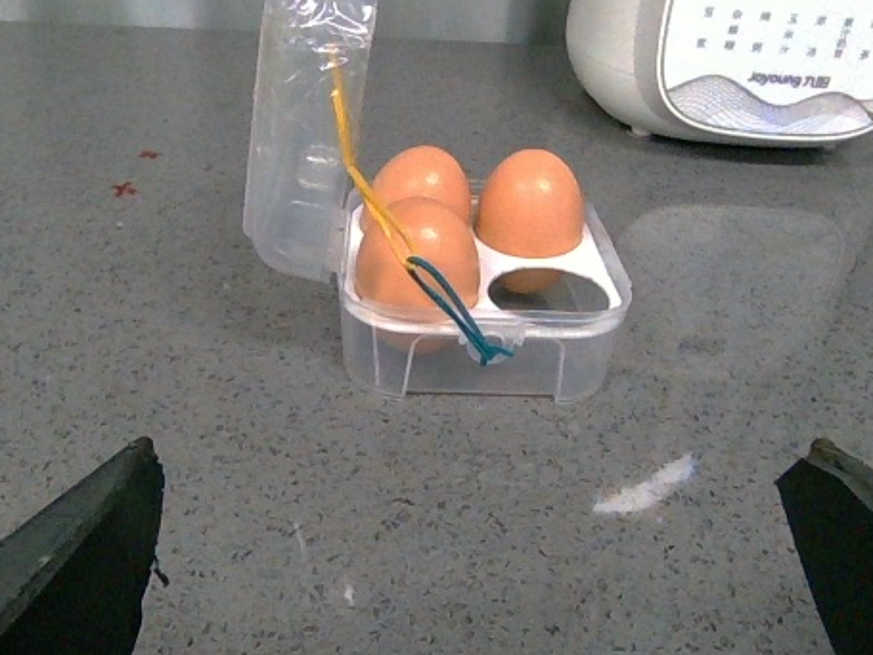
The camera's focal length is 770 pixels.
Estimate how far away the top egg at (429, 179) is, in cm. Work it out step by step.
True span ≈ 3.5 cm
Edges: (381, 169), (469, 188)
Span in the image = √((469 − 381)² + (188 − 169)²) = 90 px
Depth = focal length × true span / span in the image = 770 × 3.5 / 90 = 29.9 cm
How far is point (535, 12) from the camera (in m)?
0.676
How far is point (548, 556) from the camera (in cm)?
21.1
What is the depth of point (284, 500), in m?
0.224
